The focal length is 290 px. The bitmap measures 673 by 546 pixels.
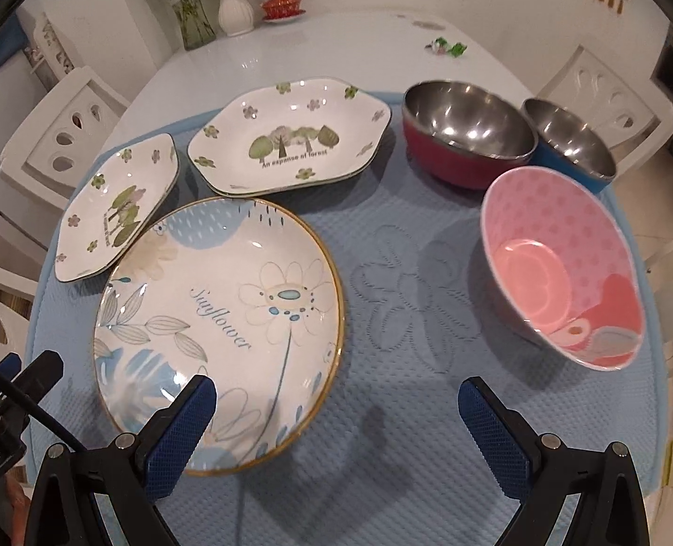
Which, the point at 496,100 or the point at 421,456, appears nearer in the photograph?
the point at 421,456

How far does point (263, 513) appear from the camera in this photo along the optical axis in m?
0.13

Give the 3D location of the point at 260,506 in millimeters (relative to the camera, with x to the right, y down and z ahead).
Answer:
(-47, 143, 131)

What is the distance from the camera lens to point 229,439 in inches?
5.92

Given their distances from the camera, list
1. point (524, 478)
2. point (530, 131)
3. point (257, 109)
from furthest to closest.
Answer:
1. point (257, 109)
2. point (530, 131)
3. point (524, 478)

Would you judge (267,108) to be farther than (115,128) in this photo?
No

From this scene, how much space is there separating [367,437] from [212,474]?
0.314ft

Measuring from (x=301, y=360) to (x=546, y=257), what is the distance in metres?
0.20

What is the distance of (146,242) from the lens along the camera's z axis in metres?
0.20

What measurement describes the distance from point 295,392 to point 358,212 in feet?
0.45

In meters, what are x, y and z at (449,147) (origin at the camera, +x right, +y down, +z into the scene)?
(0.076, -0.086, 0.173)

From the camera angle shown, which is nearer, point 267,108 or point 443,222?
point 443,222

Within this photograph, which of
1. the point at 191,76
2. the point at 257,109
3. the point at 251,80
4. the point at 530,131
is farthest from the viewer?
the point at 191,76

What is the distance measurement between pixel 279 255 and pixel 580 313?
23.2 centimetres

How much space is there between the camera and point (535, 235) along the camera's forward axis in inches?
7.53

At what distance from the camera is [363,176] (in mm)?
235

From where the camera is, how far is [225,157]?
9.94 inches

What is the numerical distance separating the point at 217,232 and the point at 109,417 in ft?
0.54

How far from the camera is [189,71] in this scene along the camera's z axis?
427 millimetres

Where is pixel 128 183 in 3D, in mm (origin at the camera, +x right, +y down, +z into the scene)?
(-241, -110, 264)

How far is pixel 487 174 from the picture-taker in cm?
17.9

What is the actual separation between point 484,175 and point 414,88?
0.321 ft

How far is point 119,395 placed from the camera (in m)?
0.16
